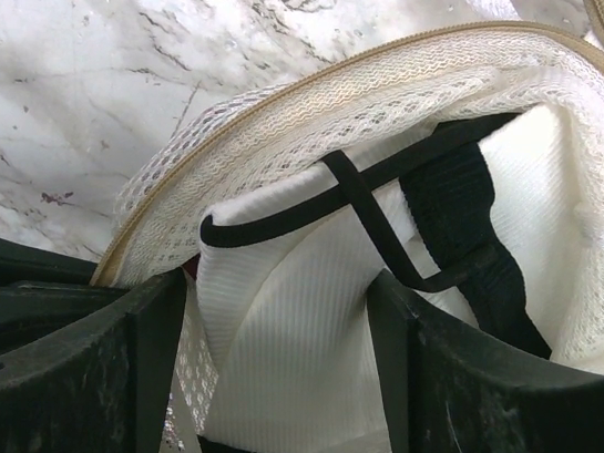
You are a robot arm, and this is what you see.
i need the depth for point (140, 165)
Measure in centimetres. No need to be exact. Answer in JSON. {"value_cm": 21}
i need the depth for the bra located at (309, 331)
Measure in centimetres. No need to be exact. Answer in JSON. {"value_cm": 13}
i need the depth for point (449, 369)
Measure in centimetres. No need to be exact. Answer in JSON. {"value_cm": 7}
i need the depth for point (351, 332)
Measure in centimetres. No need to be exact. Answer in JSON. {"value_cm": 13}
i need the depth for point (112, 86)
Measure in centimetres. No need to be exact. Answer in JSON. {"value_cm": 20}
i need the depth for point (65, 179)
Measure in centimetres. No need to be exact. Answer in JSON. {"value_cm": 21}
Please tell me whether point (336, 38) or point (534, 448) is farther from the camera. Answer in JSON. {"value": "point (336, 38)"}
